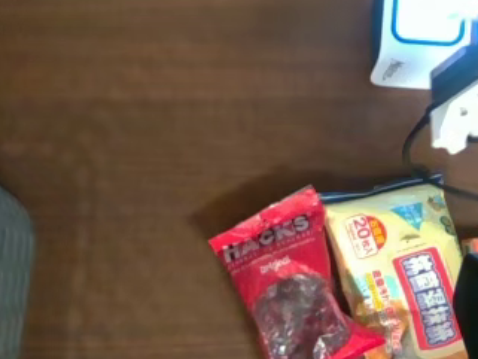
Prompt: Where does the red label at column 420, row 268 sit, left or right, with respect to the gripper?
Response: right

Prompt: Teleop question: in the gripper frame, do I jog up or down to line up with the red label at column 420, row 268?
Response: It's down in the gripper's frame.

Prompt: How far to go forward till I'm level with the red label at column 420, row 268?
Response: Estimated 27 cm.

